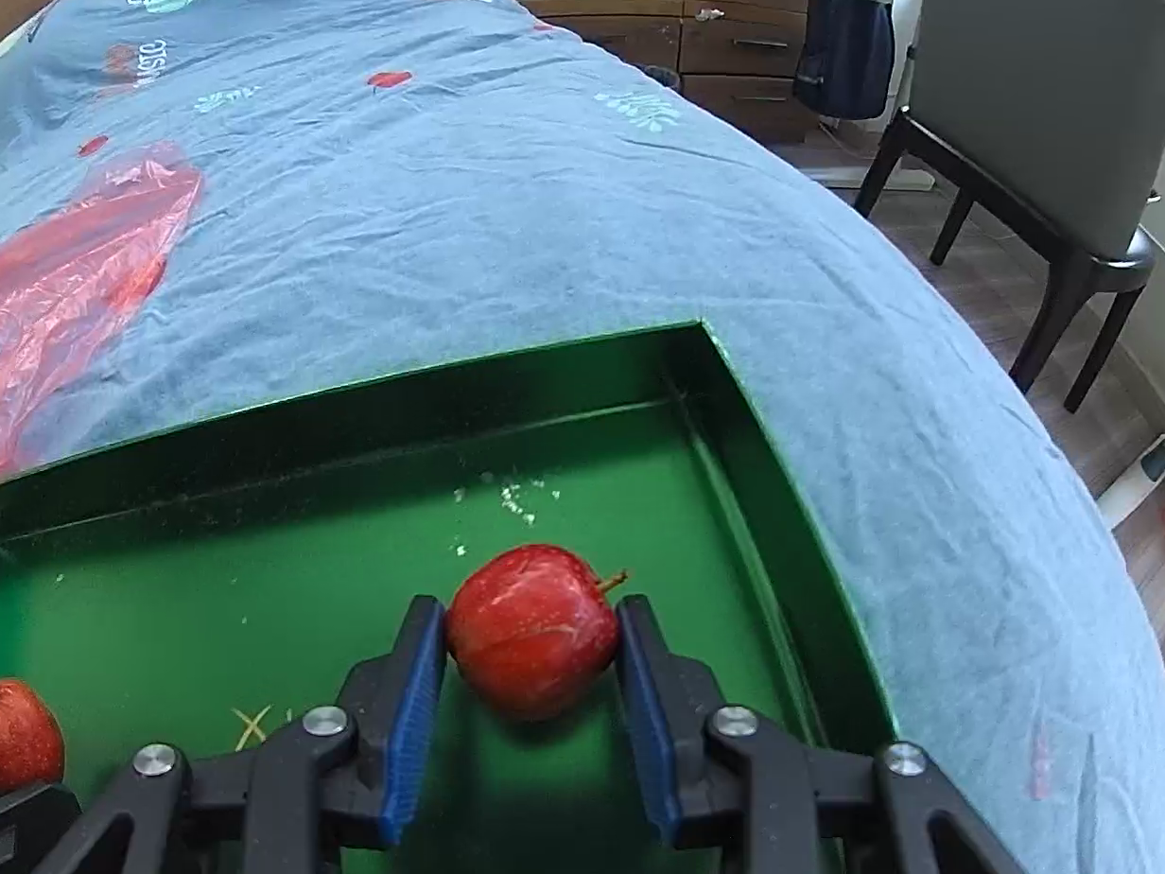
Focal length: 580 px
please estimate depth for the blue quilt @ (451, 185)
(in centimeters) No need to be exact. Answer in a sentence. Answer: The camera is separated from the blue quilt by 28 centimeters.
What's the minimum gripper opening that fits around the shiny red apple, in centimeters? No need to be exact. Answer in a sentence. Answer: The estimated width of the shiny red apple is 3 centimeters.
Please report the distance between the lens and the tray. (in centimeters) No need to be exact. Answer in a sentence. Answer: Seen from the camera, the tray lies at a depth of 15 centimeters.
